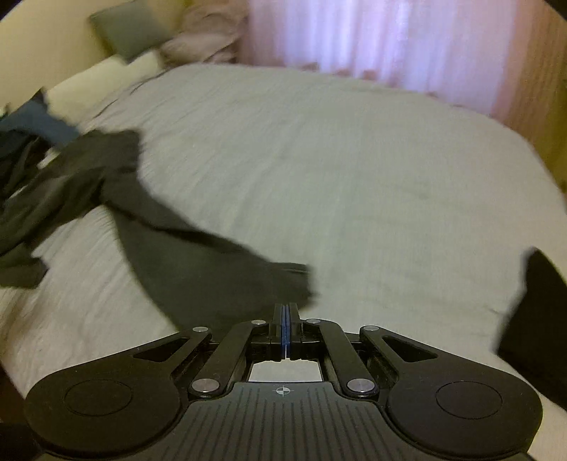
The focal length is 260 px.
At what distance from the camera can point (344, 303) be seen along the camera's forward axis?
1.194 ft

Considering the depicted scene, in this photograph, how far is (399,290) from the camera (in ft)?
1.24

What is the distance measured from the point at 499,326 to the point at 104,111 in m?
1.45

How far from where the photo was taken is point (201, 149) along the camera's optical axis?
0.64 metres

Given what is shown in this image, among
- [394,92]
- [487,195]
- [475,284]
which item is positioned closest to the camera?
[475,284]

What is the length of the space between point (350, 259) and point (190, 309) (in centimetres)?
25.5

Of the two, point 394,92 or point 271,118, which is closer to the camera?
point 271,118

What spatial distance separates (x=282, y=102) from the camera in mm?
816

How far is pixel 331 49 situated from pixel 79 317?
176.7cm

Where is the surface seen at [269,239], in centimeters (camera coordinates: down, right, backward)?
(-1.2, -2.2, -44.6)

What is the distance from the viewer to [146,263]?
387mm

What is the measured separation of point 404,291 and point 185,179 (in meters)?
0.50

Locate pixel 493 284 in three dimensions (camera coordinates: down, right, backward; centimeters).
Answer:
(7.0, 39.4, -37.6)

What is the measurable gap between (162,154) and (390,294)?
0.64 meters

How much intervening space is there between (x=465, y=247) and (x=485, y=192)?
25.3 cm

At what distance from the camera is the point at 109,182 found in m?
0.50

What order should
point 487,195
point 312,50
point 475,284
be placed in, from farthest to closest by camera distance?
point 312,50 → point 487,195 → point 475,284

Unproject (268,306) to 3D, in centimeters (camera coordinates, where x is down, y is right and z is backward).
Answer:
(8.1, -1.8, -34.9)

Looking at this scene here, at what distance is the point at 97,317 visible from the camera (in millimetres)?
333

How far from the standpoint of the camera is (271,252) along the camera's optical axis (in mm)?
428

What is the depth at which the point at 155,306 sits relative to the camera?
351mm

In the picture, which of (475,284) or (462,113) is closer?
(475,284)

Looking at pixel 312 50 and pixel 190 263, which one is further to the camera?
pixel 312 50
